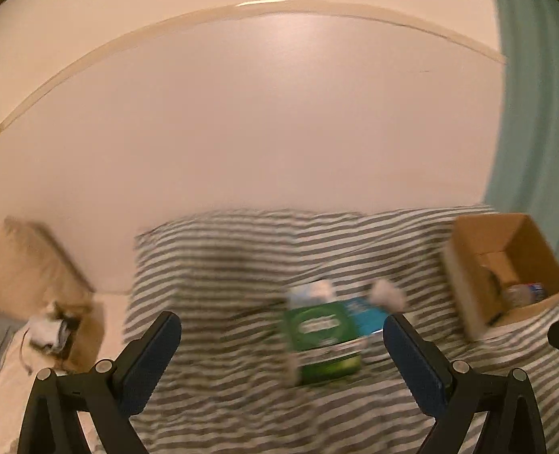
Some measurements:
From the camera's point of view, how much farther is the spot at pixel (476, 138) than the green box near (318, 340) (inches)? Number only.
6.0
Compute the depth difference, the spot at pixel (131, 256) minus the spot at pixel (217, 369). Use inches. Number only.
9.4
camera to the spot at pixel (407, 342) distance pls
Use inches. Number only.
3.1
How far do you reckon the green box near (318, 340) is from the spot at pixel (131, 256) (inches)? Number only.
19.7
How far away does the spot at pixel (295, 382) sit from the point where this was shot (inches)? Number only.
10.2
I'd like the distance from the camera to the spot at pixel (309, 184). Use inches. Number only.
18.2
